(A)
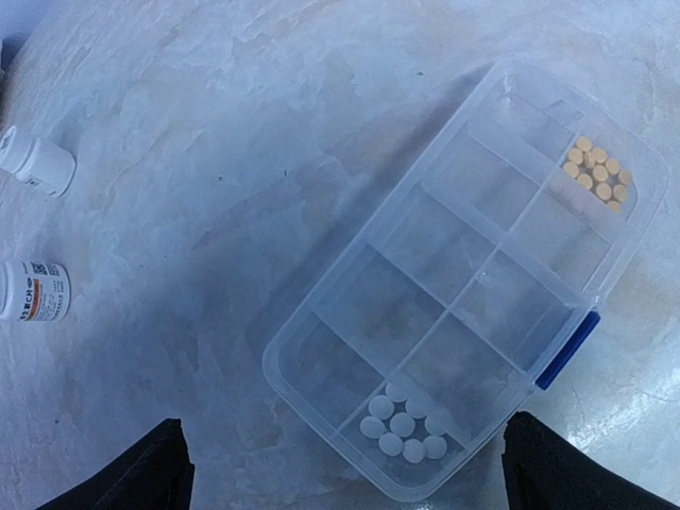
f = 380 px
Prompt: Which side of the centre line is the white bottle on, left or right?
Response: Left.

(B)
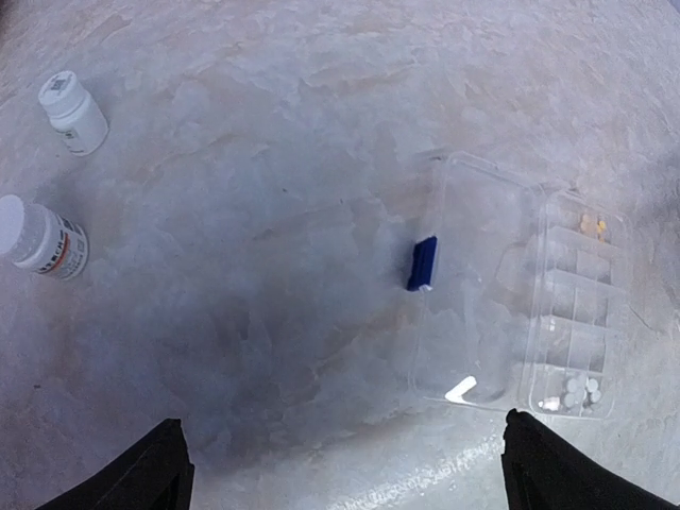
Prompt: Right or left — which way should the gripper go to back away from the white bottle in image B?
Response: Right.

